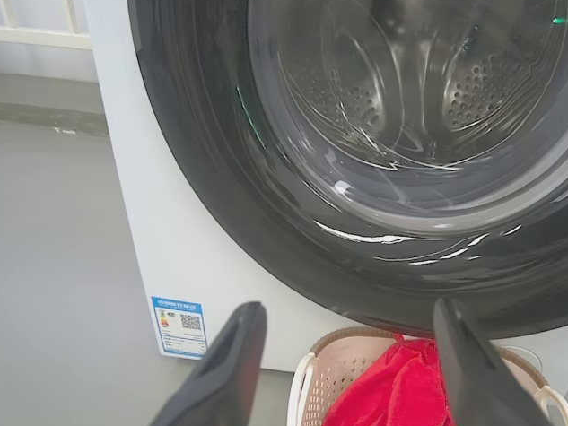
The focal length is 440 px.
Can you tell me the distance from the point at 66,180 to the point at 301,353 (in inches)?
31.60

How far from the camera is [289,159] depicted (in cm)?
44.4

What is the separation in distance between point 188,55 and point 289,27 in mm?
97

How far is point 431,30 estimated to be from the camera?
0.403m

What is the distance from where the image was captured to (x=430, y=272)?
0.435 metres

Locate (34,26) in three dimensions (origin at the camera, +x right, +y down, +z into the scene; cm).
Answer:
(-66.8, -50.4, 130.2)

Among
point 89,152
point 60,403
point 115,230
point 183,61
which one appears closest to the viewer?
point 183,61

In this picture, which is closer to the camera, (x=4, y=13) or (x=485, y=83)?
(x=485, y=83)

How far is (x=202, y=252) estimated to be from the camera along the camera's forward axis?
54.0 centimetres

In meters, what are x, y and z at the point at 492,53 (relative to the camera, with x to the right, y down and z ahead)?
(0.194, -0.149, 0.391)

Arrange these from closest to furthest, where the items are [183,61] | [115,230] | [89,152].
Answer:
[183,61] → [115,230] → [89,152]

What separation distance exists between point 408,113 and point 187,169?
230 mm

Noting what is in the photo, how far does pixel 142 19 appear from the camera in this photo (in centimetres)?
39.0

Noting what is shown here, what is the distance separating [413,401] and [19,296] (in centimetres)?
69.5

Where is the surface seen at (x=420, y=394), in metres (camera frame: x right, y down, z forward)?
(0.137, 0.182, 0.414)

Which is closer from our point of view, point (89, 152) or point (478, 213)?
point (478, 213)

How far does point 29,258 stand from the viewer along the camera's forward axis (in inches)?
34.81

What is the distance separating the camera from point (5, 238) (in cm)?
94.0

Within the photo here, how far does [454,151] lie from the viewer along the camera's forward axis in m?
0.441

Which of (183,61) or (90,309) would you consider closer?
(183,61)

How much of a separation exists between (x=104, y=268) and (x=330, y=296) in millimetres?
554

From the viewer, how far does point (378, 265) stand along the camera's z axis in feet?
1.470

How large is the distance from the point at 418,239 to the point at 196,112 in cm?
24.3
